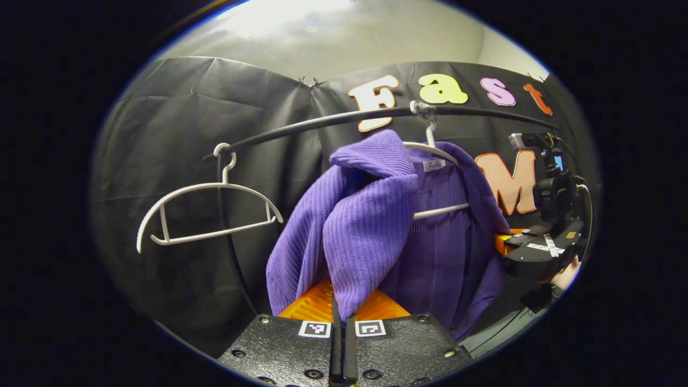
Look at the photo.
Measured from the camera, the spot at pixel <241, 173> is 0.503 meters away.
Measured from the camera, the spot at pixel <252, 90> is 0.551 meters away.
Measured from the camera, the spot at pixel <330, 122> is 0.231 meters away.
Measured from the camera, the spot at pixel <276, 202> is 0.596 meters away.
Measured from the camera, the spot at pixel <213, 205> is 0.410 meters away.
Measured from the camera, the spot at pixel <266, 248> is 0.540 meters away.
